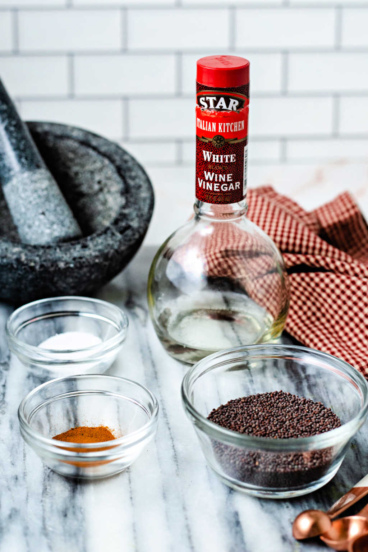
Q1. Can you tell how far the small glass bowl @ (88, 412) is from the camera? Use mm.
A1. 622 millimeters

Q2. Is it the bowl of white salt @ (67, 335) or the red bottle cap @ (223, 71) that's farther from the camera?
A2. The bowl of white salt

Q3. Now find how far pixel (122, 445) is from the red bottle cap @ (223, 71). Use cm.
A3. 22 centimeters

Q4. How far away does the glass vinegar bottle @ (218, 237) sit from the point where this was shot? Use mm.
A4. 660 millimeters

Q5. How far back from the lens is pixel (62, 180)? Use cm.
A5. 82 centimeters

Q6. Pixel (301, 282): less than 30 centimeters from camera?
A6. Nope

